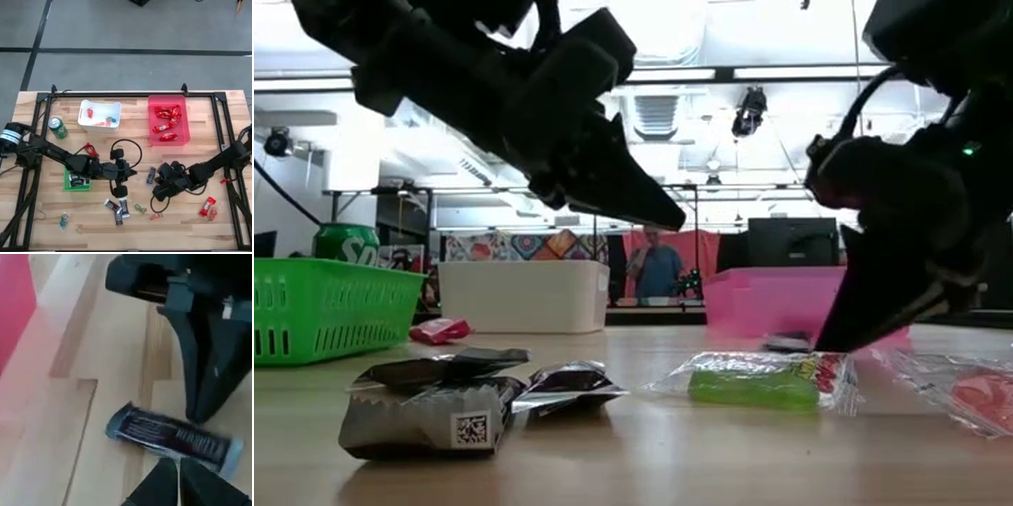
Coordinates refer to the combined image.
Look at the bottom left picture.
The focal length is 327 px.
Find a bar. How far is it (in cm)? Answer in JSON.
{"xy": [174, 440], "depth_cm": 20.8}
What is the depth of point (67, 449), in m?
0.219
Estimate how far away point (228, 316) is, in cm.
18.9
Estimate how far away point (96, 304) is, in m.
0.322
